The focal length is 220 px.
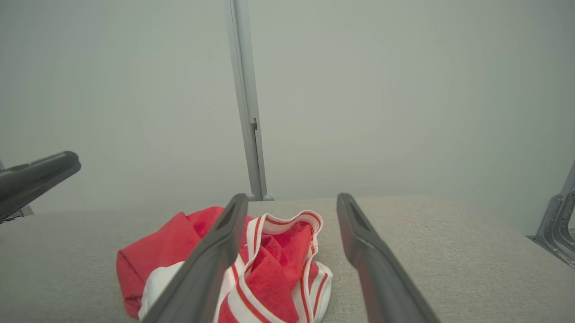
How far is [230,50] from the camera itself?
2.051ft

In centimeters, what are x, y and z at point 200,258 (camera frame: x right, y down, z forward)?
(-2.7, 2.5, 7.0)

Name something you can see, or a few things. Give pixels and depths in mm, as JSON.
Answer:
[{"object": "upright post", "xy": [246, 103], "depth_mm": 681}, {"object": "wall", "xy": [404, 90], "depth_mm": 617}]

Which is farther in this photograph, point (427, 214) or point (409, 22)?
point (409, 22)

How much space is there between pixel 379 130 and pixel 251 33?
1.494ft

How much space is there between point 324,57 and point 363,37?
11.1 centimetres

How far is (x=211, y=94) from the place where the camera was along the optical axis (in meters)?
0.67

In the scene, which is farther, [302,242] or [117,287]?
[117,287]

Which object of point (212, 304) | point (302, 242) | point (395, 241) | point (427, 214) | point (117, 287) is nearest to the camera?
point (212, 304)

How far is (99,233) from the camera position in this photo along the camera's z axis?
0.38 meters

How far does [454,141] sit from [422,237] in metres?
0.50

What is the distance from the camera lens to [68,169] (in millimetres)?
131

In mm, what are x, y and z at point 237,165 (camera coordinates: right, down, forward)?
(-168, -50, 755)

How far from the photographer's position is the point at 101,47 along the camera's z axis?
633 mm

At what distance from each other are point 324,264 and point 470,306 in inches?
6.09

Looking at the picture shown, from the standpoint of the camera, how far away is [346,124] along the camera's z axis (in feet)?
2.18

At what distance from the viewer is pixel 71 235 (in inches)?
15.04

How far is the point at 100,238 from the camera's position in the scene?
36.0 cm
